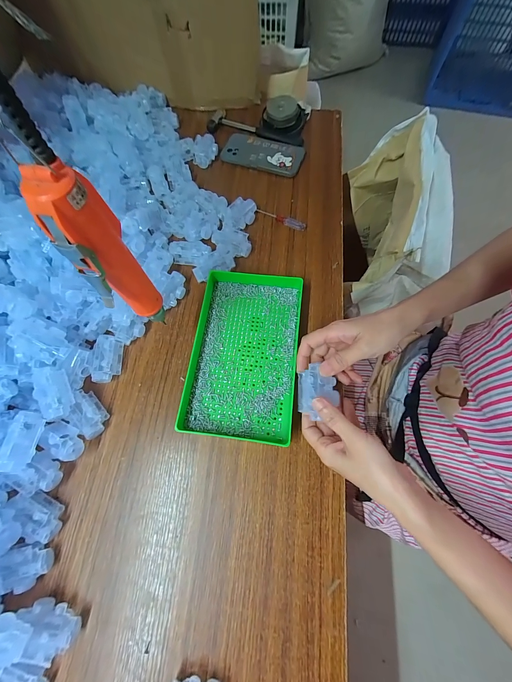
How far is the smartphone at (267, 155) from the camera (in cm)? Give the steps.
Edges: (224, 145), (301, 164)
True size parallel to the image plane ≈ 16.0 cm
Size in pixels = √((301 − 224)² + (164 − 145)²) = 79 px
Focal length ≈ 260 px
Depth = focal length × true size / size in pixels = 260 × 16.0 / 79 = 52.7 cm
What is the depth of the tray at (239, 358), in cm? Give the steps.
Edges: (248, 273), (234, 439)
True size parallel to the image plane ≈ 24.1 cm
Size in pixels = √((248 − 234)² + (439 − 273)²) = 167 px
Depth = focal length × true size / size in pixels = 260 × 24.1 / 167 = 37.5 cm
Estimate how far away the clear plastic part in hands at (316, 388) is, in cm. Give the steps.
Edges: (318, 363), (318, 421)
True size parallel to the image plane ≈ 7.1 cm
Size in pixels = 421 − 363 = 58 px
Depth = focal length × true size / size in pixels = 260 × 7.1 / 58 = 31.8 cm
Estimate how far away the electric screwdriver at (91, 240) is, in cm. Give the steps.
Edges: (37, 164), (157, 321)
True size parallel to the image plane ≈ 16.9 cm
Size in pixels = √((157 − 37)² + (321 − 164)²) = 198 px
Depth = focal length × true size / size in pixels = 260 × 16.9 / 198 = 22.2 cm
